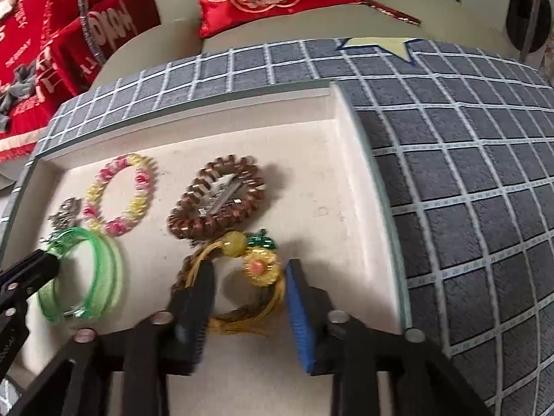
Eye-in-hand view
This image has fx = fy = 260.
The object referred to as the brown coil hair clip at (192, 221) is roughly 2.4 in long.
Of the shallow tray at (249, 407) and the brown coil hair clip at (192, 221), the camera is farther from the brown coil hair clip.
